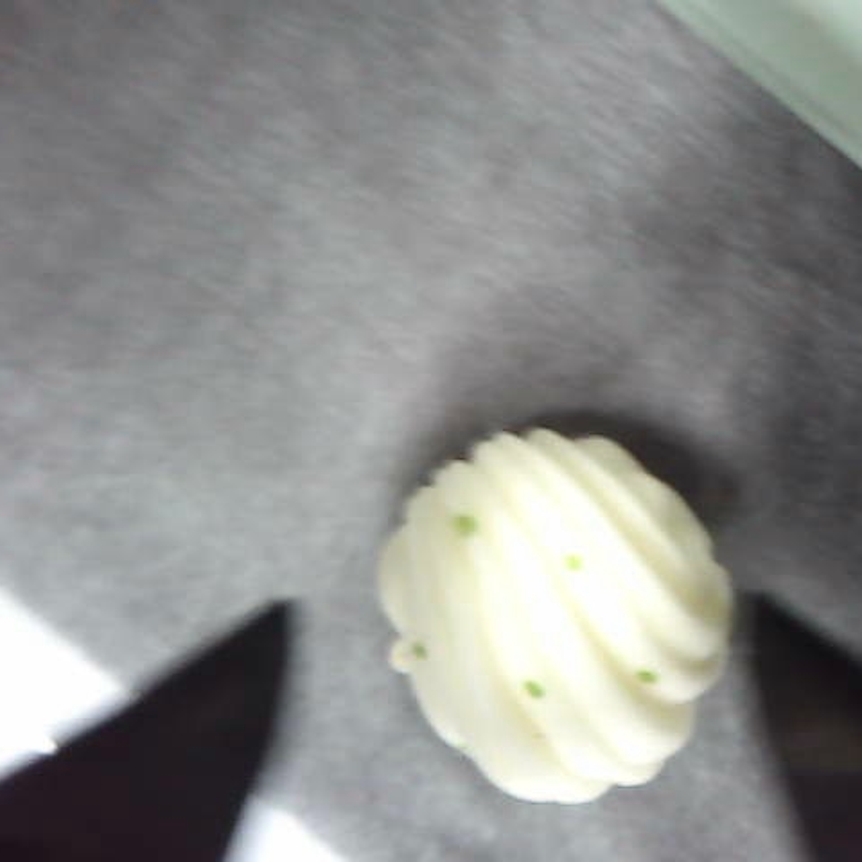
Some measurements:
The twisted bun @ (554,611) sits 0.01 m from the gripper's fingertips.
